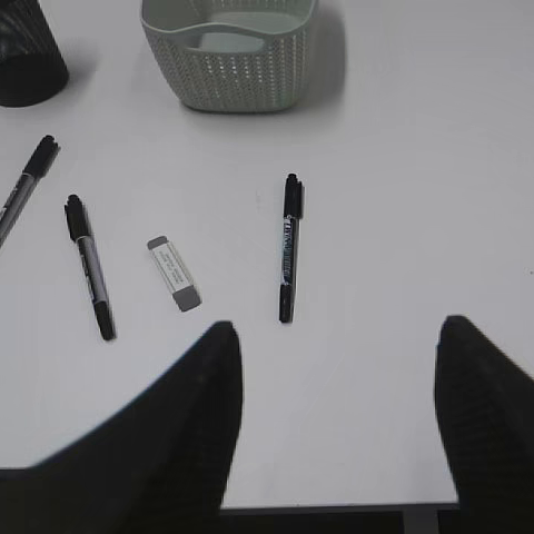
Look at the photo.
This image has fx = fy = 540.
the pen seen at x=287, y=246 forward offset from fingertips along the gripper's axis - 27 centimetres
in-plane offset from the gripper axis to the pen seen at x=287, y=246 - left by 4 centimetres / down by 10 centimetres
